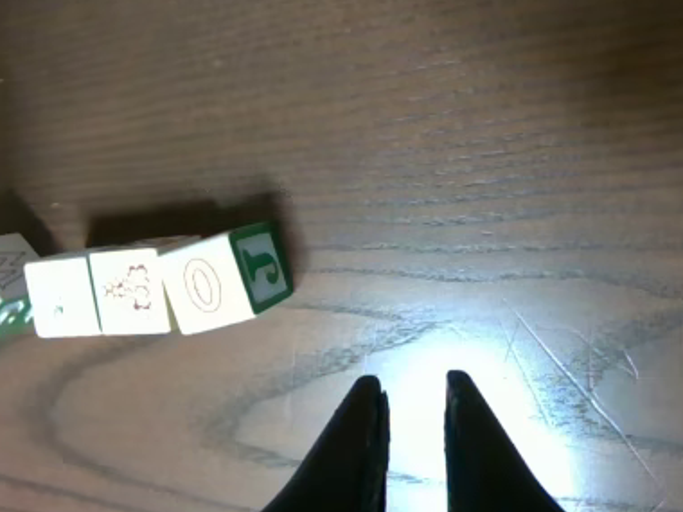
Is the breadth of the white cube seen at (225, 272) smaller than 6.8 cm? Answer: Yes.
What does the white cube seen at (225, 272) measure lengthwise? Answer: 1.7 in.
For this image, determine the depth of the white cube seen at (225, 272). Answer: 7.6 in.
